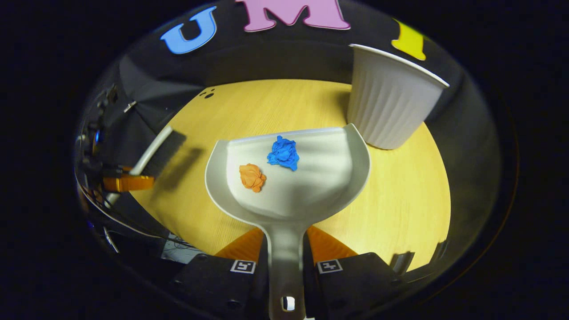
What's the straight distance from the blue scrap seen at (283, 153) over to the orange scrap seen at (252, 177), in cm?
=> 5.2 centimetres
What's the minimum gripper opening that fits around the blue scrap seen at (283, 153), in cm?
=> The blue scrap seen at (283, 153): about 3.7 centimetres.
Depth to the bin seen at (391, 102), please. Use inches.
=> About 5.9 inches from the camera.
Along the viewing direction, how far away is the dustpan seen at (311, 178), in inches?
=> It's 6.6 inches away.
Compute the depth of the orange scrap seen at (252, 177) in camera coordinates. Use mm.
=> Somewhere near 173 millimetres.
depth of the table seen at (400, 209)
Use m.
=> It's about 0.164 metres away.
